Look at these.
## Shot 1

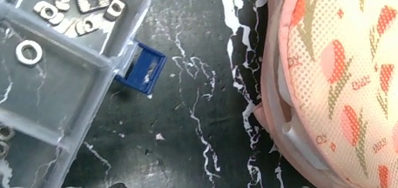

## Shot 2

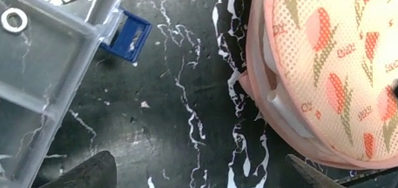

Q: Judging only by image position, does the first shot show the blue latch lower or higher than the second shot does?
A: lower
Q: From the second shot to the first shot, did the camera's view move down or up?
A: up
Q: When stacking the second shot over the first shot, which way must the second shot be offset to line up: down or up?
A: down
